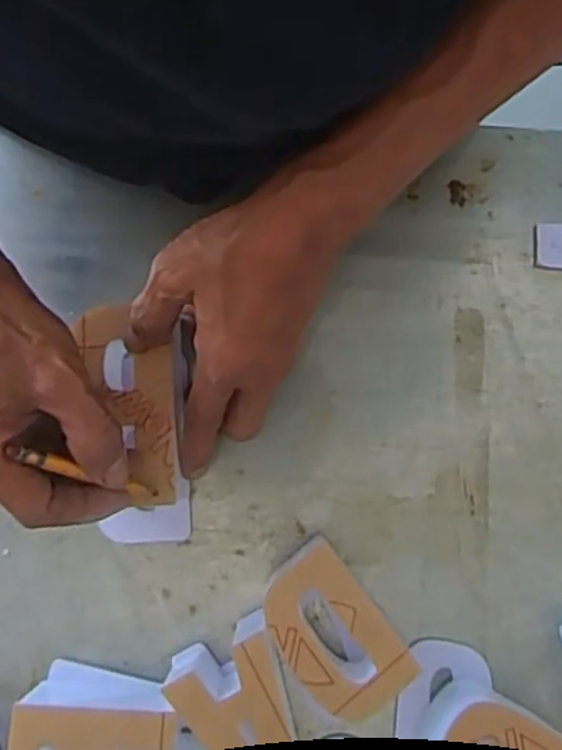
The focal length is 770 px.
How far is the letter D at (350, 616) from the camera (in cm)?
41.7
